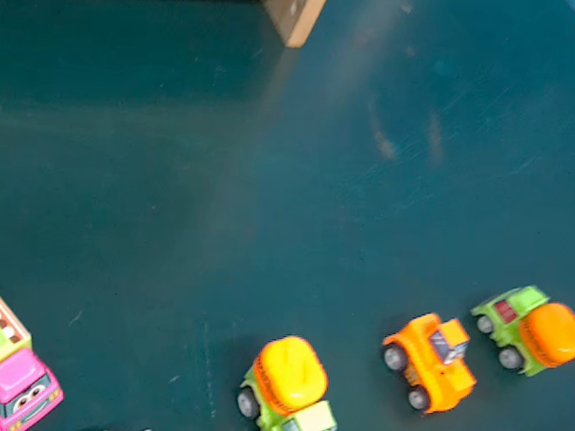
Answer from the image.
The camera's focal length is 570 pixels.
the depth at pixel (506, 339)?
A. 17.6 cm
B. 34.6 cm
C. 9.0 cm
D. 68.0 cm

B

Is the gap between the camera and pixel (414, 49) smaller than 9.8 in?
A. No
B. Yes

A

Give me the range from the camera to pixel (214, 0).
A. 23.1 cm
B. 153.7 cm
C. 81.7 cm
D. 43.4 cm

D

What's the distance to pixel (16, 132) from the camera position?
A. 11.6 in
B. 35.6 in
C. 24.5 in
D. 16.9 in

A

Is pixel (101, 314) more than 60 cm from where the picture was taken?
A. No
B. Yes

A

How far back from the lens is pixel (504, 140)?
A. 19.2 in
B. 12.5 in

A

